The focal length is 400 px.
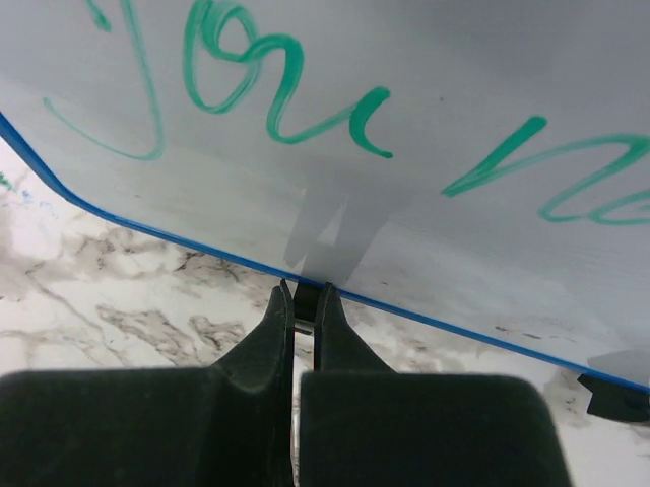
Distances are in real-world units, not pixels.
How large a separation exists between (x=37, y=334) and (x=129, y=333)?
42 millimetres

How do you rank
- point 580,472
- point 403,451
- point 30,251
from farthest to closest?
point 580,472 → point 30,251 → point 403,451

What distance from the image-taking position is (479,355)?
0.19 m

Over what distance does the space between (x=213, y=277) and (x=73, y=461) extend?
144 mm

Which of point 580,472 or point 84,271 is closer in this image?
point 84,271

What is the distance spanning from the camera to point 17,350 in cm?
18.4

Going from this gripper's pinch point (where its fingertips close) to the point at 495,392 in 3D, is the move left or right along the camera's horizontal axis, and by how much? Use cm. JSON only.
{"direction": "right", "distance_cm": 2.0}

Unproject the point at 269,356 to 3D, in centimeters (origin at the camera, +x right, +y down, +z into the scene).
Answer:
(-1.3, 2.4, 8.6)

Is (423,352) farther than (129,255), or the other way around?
(423,352)

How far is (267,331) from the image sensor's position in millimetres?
102

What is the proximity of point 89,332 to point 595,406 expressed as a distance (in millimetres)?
237

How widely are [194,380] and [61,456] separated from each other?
11 mm

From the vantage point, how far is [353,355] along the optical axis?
0.283 ft

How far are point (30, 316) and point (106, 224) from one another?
2.40 inches

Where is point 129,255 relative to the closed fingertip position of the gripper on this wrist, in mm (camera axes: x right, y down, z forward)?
(-77, -16, 17)

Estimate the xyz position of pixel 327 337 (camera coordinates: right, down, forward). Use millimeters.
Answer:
(0, 22, 97)

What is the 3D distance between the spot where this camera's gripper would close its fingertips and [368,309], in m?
0.04

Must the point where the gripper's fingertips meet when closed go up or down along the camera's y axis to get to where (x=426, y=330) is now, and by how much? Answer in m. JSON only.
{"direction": "down", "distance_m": 0.020}

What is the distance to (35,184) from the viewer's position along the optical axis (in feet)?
0.50

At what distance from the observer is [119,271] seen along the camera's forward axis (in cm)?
16.9

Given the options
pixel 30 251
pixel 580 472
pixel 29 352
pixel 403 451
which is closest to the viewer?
pixel 403 451

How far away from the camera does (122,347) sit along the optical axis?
184 mm

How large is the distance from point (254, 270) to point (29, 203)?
3.63 inches

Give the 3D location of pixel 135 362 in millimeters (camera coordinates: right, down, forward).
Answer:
(-91, 56, 188)

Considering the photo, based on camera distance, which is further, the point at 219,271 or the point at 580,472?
the point at 580,472

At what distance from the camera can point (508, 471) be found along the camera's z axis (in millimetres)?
30

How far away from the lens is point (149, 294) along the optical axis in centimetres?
17.4
